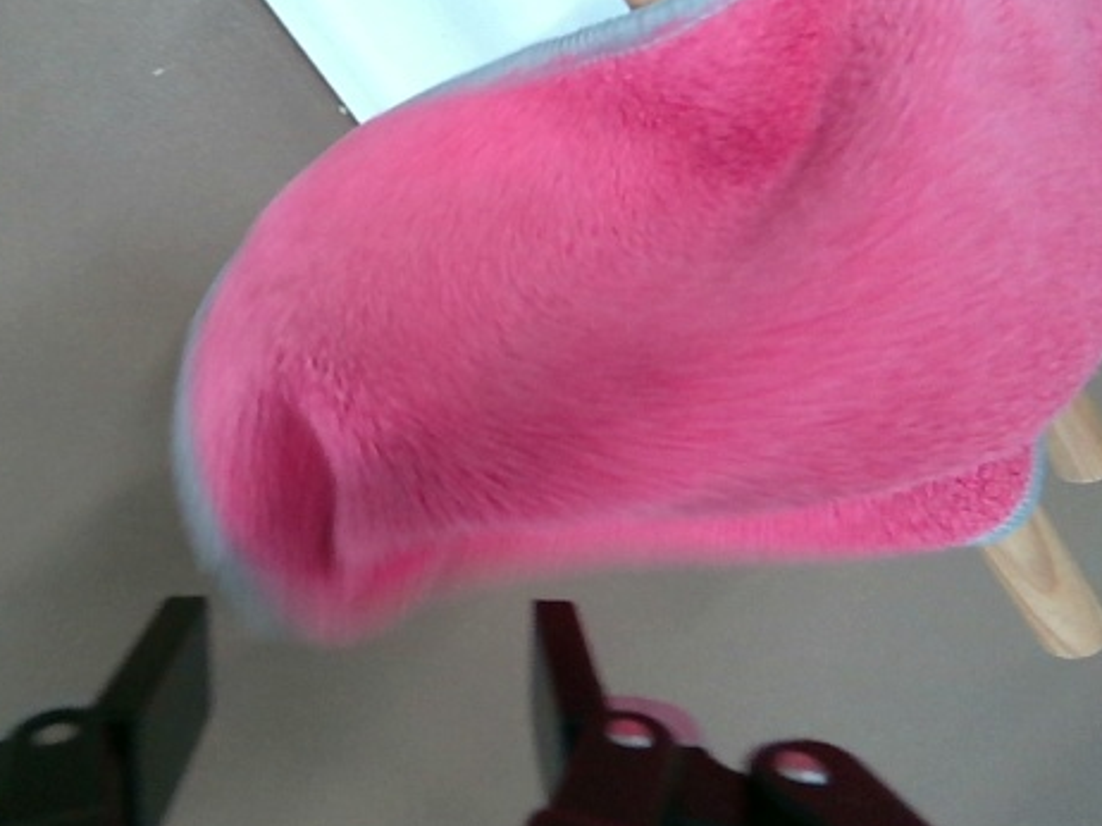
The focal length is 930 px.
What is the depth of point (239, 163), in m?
0.256
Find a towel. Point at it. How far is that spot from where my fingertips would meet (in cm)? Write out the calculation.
Where the fingertips would meet: pixel (371, 644), depth ≈ 16.4 cm
Towel: pixel (747, 270), depth ≈ 13.6 cm
Forward = object depth − fingertip depth = 13.6 − 16.4 = -2.8 cm
Right of the fingertips ≈ 5.7 cm
Down from the fingertips ≈ -6.6 cm
Distance = √(forward² + right² + down²) = √((-2.8)² + 5.7² + (-6.6)²) = 9.2 cm
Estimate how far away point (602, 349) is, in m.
0.138
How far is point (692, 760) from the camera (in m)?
0.116
